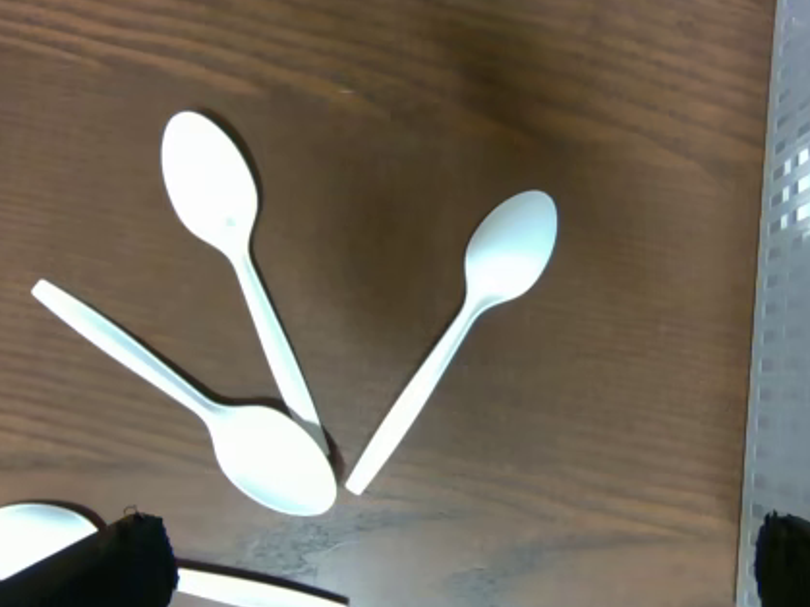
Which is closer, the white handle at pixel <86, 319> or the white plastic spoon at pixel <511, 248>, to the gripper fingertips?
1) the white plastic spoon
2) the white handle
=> 1
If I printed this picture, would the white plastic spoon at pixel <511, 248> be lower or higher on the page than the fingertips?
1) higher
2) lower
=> 1
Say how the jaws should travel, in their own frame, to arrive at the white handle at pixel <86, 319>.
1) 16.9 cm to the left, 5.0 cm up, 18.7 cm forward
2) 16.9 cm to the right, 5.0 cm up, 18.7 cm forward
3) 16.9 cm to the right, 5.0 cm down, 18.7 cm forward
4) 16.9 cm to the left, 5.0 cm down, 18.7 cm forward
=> 4
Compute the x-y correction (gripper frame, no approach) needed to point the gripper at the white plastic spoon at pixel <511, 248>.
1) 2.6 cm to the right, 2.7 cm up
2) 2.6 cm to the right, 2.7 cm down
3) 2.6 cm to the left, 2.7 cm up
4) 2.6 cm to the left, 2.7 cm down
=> 2
